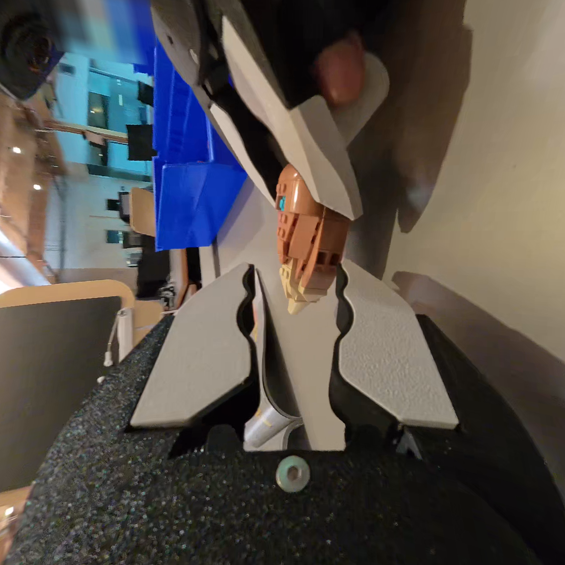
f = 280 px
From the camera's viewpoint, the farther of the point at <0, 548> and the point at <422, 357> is the point at <0, 548>.
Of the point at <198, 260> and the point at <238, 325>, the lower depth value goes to the point at <238, 325>.
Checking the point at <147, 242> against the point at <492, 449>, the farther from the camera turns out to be the point at <147, 242>.
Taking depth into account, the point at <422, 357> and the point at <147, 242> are 286.5 cm apart.
